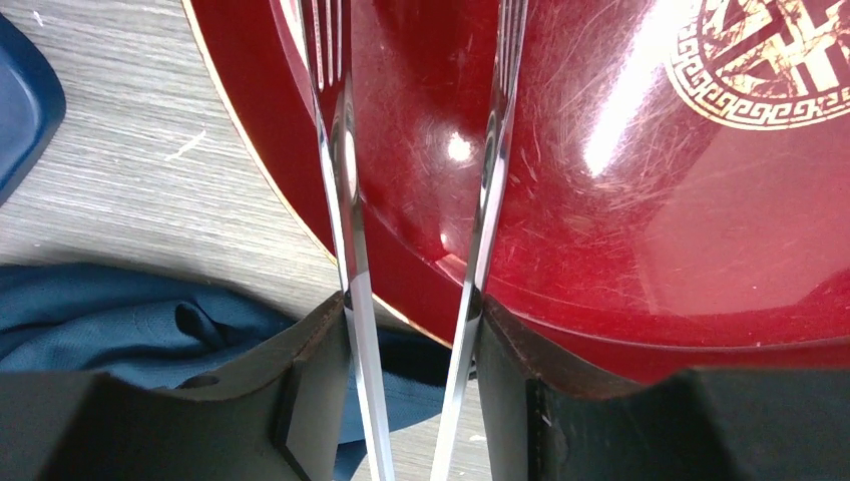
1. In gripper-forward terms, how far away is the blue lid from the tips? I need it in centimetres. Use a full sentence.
Moving straight along its axis, the tool tip reaches the level of the blue lid after 5.4cm.
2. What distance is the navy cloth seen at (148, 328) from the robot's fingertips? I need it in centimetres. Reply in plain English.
Distance from the fingertips to the navy cloth seen at (148, 328): 13.6cm.
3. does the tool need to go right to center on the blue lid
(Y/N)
N
